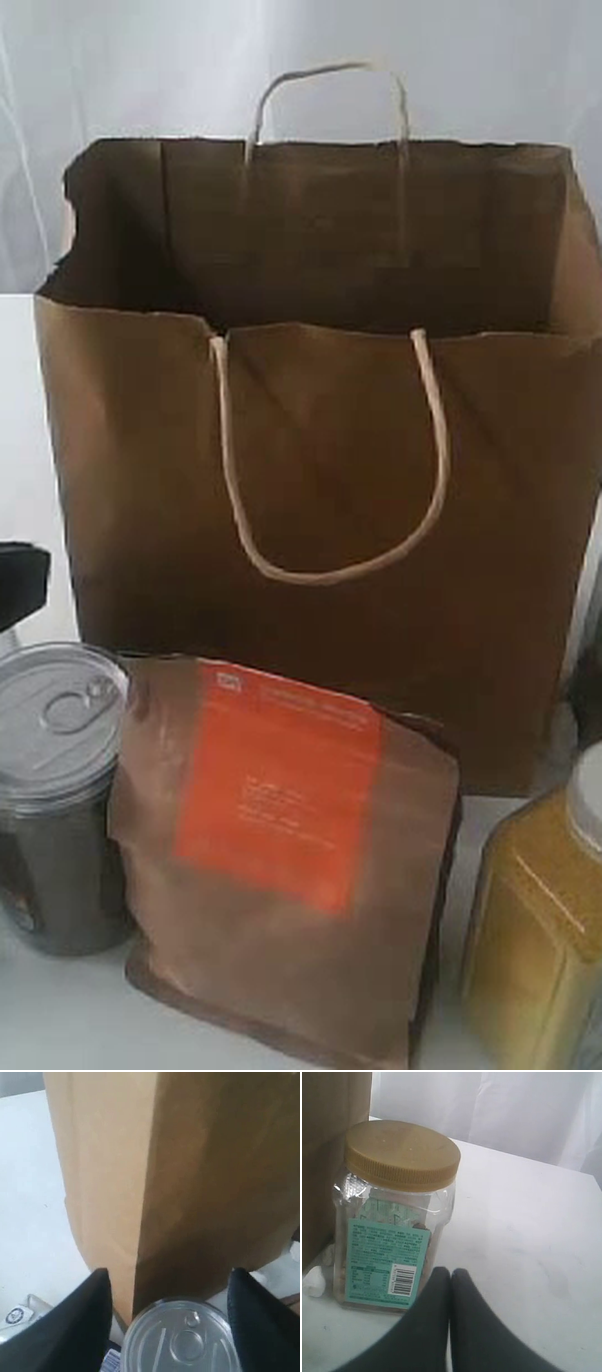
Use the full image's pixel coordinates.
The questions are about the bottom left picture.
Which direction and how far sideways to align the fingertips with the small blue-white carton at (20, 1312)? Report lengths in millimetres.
120 millimetres to the left to line up with the small blue-white carton at (20, 1312).
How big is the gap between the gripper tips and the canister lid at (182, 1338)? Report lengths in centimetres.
approx 7.9 centimetres
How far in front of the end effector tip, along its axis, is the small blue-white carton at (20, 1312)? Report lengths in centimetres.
Around 10.6 centimetres forward.
